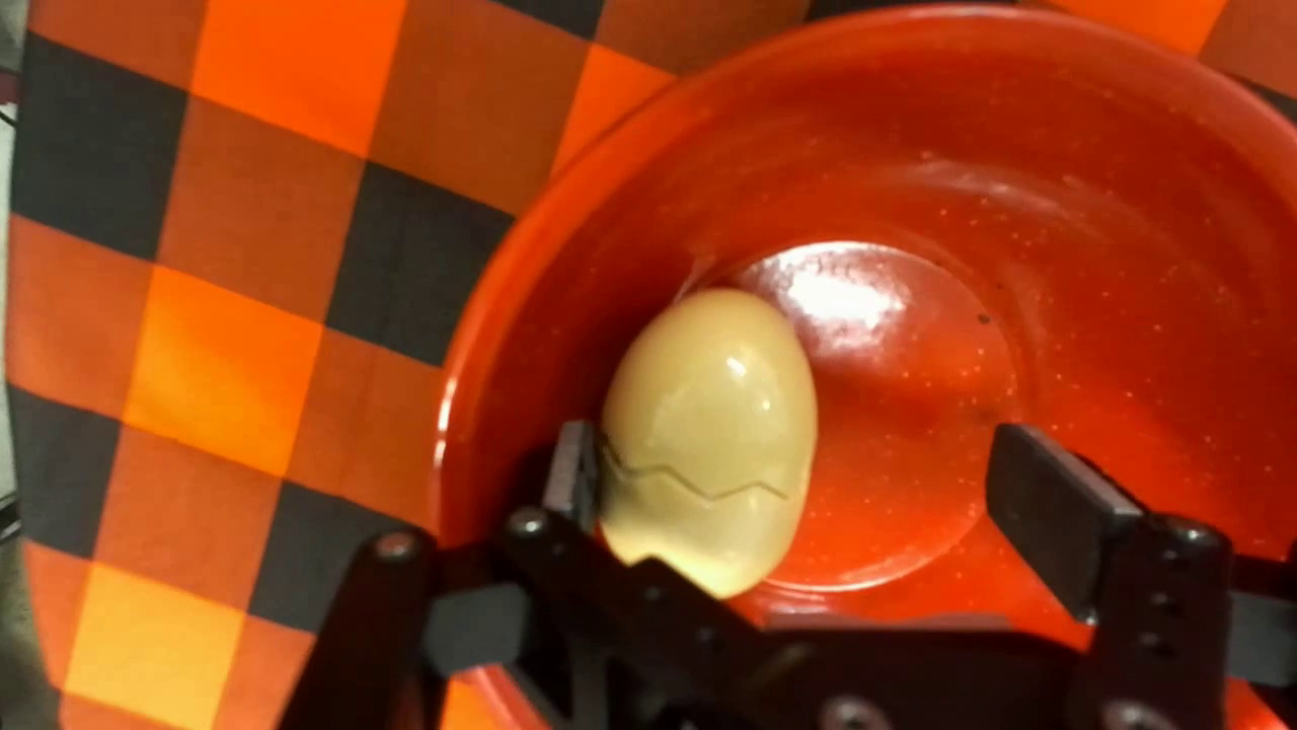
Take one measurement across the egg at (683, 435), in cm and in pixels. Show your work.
True size ~ 4.5 cm
Edges: (601, 421), (812, 459)
Size in the image = sqrt((812 - 601)**2 + (459 - 421)**2) = 214 px
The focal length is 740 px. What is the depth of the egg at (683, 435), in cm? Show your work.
Distance from the camera = focal length * true size / size in the image = 740 * 4.5 / 214 = 15.6 cm
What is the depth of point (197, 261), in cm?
17.9
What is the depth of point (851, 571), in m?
0.192
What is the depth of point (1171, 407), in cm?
15.2
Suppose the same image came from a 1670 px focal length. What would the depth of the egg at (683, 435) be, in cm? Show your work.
Distance from the camera = focal length * true size / size in the image = 1670 * 4.5 / 214 = 35.1 cm
